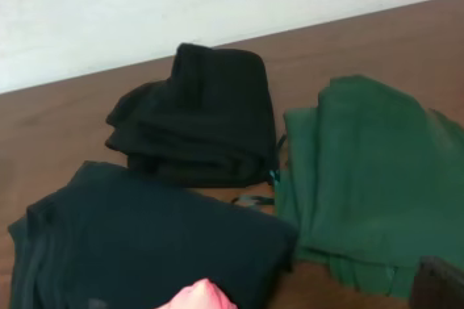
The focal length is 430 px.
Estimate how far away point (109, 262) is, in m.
0.285
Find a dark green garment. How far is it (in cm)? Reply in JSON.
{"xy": [385, 197], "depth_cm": 26.3}
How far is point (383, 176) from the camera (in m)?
0.270
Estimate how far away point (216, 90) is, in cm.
39.6
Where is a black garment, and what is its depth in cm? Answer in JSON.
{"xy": [193, 134], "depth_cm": 34.3}
